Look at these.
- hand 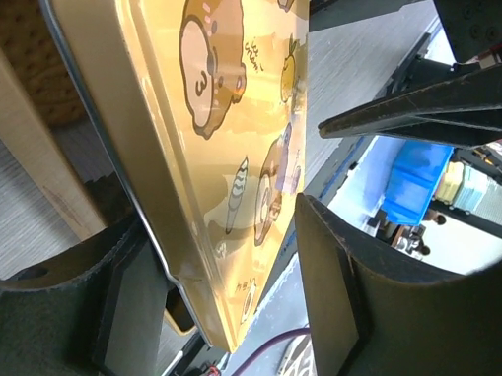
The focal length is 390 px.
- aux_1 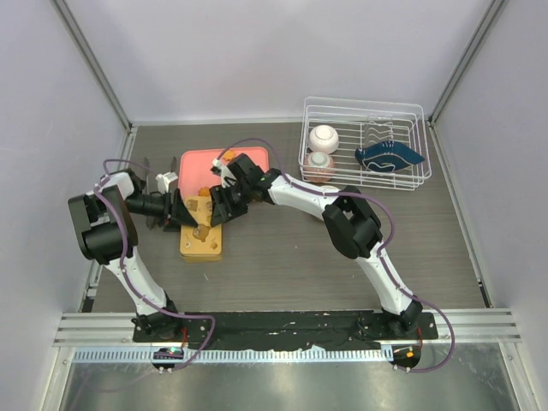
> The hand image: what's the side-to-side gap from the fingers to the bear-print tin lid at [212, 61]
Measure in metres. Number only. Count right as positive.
-0.004
